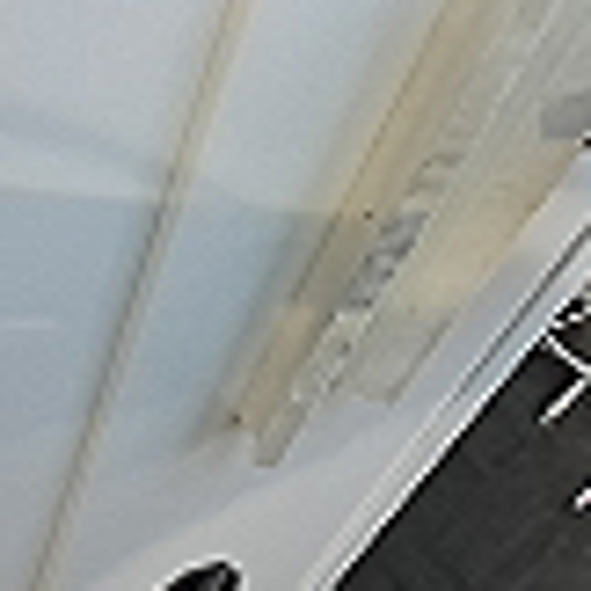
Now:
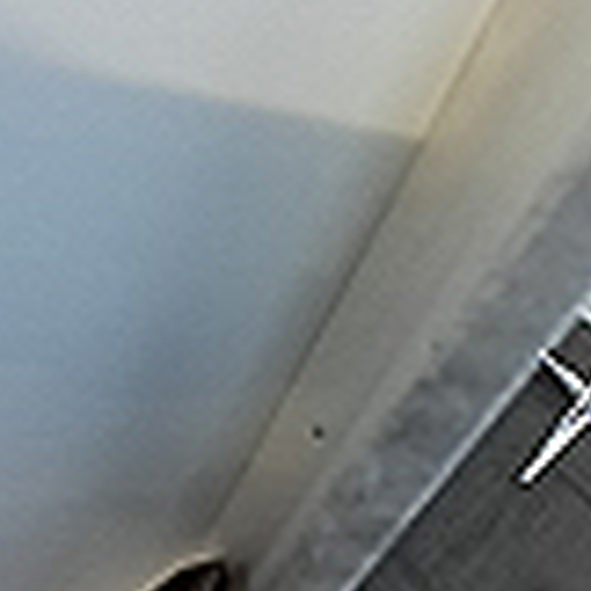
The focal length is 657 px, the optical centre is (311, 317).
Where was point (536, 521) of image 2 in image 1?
[586, 549]
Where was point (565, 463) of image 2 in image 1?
out of view
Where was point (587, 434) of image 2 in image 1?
out of view
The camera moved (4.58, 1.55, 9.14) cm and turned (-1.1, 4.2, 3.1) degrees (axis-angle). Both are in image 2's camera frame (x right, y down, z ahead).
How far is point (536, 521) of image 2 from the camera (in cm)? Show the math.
Same point in image 1: (586, 549)
Lens distortion: small
Without the rotation = (586, 549) rotated by (1.1, -4.2, -3.1) degrees = (541, 515)
Shift in y = 515 - 521 = -6 px, too small to triangulate
Estimated depth ~ 160.7 cm
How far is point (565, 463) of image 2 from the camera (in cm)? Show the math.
Same point in image 1: out of view, so can't triangulate
Estimated depth ~ 185.2 cm
